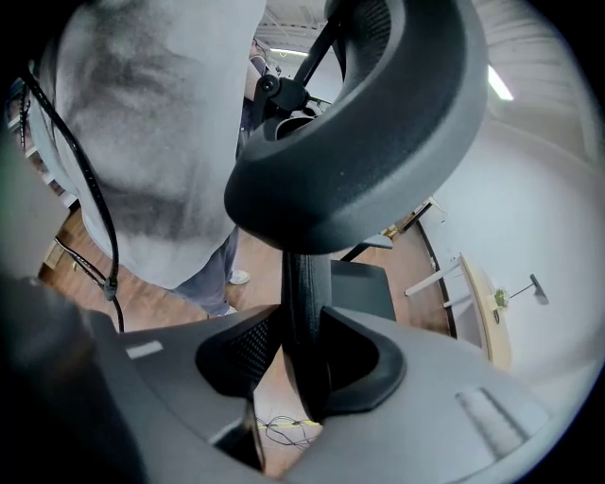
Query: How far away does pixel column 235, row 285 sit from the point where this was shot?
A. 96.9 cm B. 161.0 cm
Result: A
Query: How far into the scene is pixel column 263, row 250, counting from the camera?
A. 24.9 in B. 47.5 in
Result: B
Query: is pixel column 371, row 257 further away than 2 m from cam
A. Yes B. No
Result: B
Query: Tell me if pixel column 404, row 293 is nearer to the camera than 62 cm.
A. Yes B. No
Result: B
